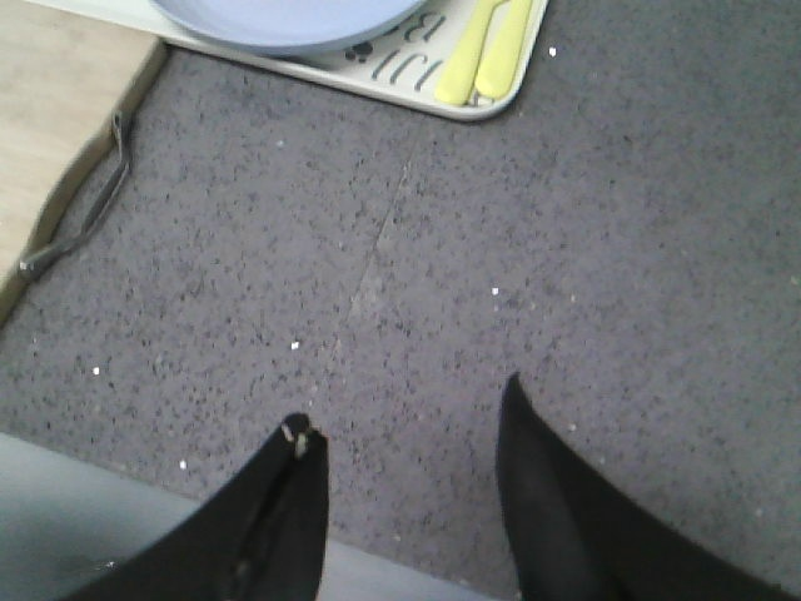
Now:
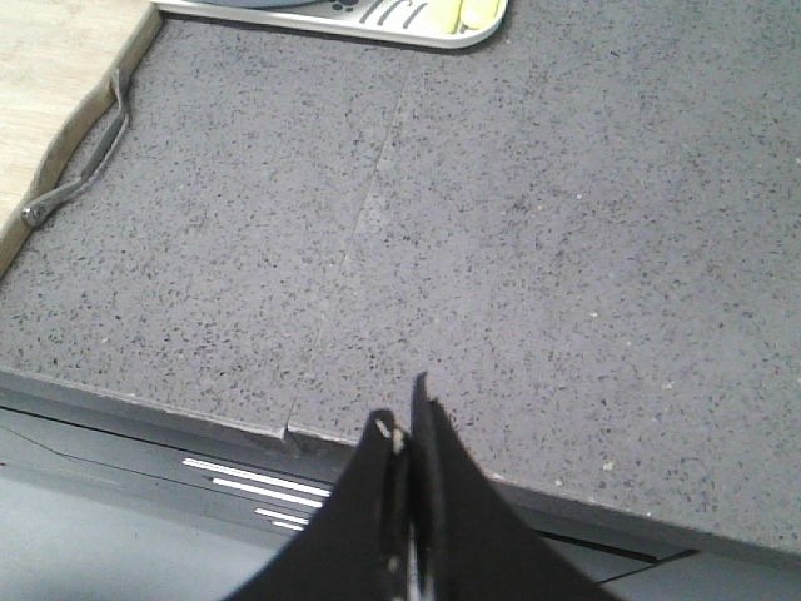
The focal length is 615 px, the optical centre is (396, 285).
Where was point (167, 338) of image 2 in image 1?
[158, 412]
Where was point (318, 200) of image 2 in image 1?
[315, 276]
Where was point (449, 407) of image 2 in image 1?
[426, 510]
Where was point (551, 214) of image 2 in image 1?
[543, 314]
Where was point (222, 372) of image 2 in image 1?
[209, 453]
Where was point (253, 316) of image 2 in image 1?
[243, 396]
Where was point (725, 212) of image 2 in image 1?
[712, 328]
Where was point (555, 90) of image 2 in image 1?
[562, 176]
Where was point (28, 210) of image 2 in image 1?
[25, 265]
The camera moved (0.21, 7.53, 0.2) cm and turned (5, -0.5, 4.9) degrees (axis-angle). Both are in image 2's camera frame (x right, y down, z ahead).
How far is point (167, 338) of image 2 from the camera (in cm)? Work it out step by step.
Same point in image 1: (158, 412)
Lens distortion: small
Without the rotation = (158, 412) rotated by (-5, 0.5, -4.9) degrees = (173, 489)
Disparity in y = 489 - 338 = 151 px
Pixels from centre = 489 - 285 = 204 px
Depth = (focal length * move down - pixels from centre * move ahead) / disparity = (615 * 7.53 - 204 * 0.2) / 151 = (4630.95 - 40.8) / 151 = 4590.15 / 151 = 30.4 cm
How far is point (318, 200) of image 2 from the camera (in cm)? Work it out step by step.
Same point in image 1: (315, 276)
Lens distortion: small
Without the rotation = (315, 276) rotated by (-5, 0.5, -4.9) degrees = (322, 336)
Disparity in y = 336 - 200 = 136 px
Pixels from centre = 336 - 285 = 51 px
Depth = (focal length * move down - pixels from centre * move ahead) / disparity = (615 * 7.53 - 51 * 0.2) / 136 = (4630.95 - 10.2) / 136 = 4620.75 / 136 = 34.0 cm
